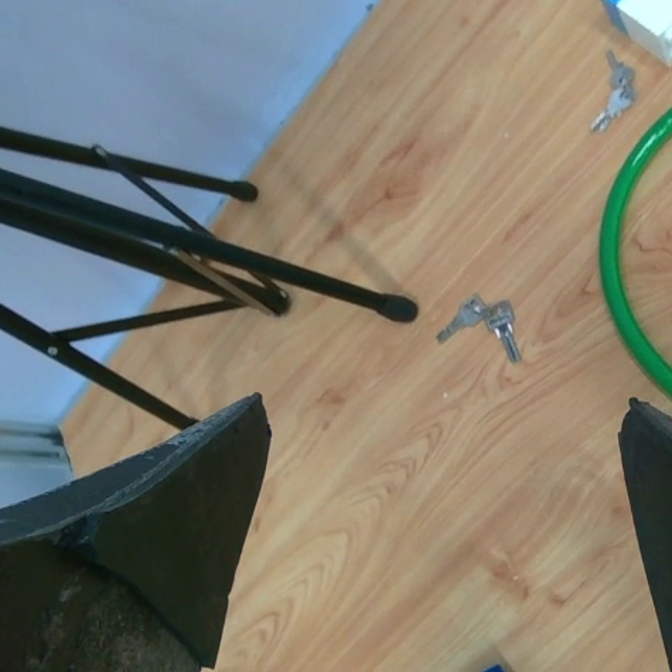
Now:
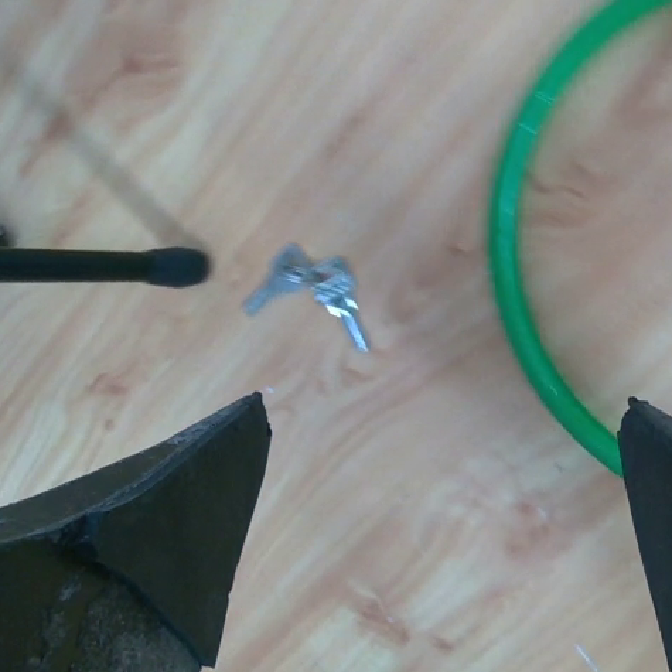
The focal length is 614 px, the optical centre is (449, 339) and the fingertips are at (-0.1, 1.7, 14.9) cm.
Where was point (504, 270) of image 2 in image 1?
[617, 297]
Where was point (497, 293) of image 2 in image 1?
[612, 312]
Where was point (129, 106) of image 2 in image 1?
[382, 218]
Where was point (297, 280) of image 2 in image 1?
[476, 316]
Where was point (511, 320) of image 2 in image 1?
[624, 328]
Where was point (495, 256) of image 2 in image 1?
[607, 287]
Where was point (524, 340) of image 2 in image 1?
[636, 341]
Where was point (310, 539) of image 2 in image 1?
[459, 510]
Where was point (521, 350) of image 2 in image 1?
[634, 349]
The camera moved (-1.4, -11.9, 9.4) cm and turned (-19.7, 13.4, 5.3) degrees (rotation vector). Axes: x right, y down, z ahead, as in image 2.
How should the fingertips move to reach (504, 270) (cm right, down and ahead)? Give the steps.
In image 1: (617, 297)
Lens distortion: small
With the camera's turn undone = (617, 297) rotated by (19.7, -13.4, -5.3) degrees = (461, 66)
Disparity in y = 66 − 270 = -204 px
Pixels from centre = 66 − 339 = -273 px
Depth = (focal length × move down − pixels from centre × move ahead) / disparity = (614 × (-11.9) − (-273) × 9.4) / (-204) = (-7306.6 − (-2566.2)) / (-204) = -4740.4 / (-204) = 23.2 cm
Right of the camera = (x − centre x) × depth / focal length = (504 − 449) × 23.2 / 614 = 2.1 cm
Down from the camera = (y − centre y) × depth / focal length = (270 − 339) × 23.2 / 614 = -2.6 cm
Offset = (right, down, depth) − fingertips = (2.1, -2.6, 23.2) − (-0.1, 1.7, 14.9) = (2.2, -4.3, 8.3) cm
Between the fingers? no
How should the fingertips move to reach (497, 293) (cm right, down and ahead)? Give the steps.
In image 1: (612, 312)
Lens distortion: small
With the camera's turn undone = (612, 312) rotated by (19.7, -13.4, -5.3) degrees = (457, 83)
Disparity in y = 83 − 293 = -210 px
Pixels from centre = 83 − 339 = -256 px
Depth = (focal length × move down − pixels from centre × move ahead) / disparity = (614 × (-11.9) − (-256) × 9.4) / (-210) = (-7306.6 − (-2406.4)) / (-210) = -4900.2 / (-210) = 23.3 cm
Right of the camera = (x − centre x) × depth / focal length = (497 − 449) × 23.3 / 614 = 1.8 cm
Down from the camera = (y − centre y) × depth / focal length = (293 − 339) × 23.3 / 614 = -1.7 cm
Offset = (right, down, depth) − fingertips = (1.8, -1.7, 23.3) − (-0.1, 1.7, 14.9) = (1.9, -3.4, 8.4) cm
Between the fingers? no
